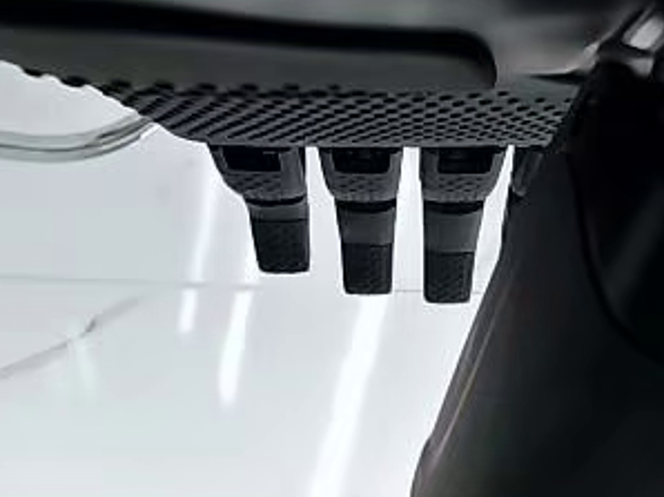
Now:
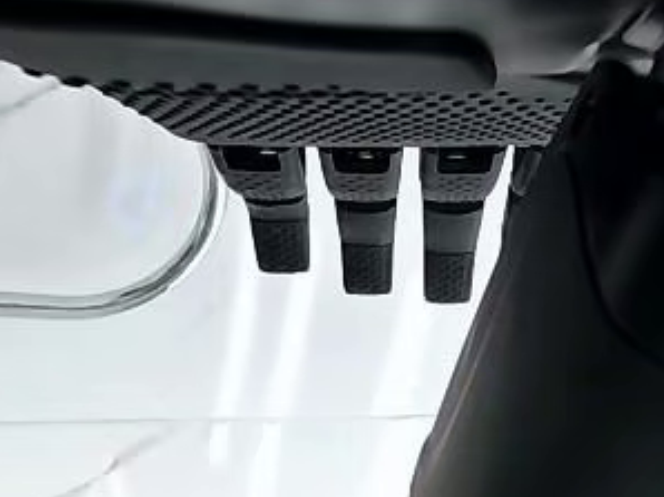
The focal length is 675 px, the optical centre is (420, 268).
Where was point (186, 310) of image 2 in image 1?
[163, 166]
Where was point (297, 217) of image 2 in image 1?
on the gripper
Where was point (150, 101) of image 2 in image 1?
on the gripper
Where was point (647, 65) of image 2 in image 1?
on the gripper
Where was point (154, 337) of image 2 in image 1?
[129, 193]
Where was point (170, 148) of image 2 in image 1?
out of view
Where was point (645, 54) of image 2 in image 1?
on the gripper
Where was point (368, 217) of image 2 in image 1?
on the gripper
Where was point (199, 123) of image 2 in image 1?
on the gripper
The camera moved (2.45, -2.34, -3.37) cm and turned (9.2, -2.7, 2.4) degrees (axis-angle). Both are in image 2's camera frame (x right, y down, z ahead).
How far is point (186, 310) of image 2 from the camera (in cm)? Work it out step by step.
Same point in image 1: (163, 166)
Lens distortion: small
With the camera's turn undone = (163, 166) rotated by (-9.2, 2.7, -2.4) degrees = (199, 286)
Shift in y = 286 - 310 = -24 px
Pixels from centre = 286 - 268 = 18 px
Depth = (focal length * move down - pixels from centre * move ahead) / shift = (675 * (-2.34) - 18 * (-3.37)) / (-24) = (-1579.5 - (-60.66)) / (-24) = -1518.84 / (-24) = 63.3 cm
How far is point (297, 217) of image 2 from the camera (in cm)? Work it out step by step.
Same point in image 1: it moves with the camera, so can't triangulate
Depth ≈ 15.0 cm
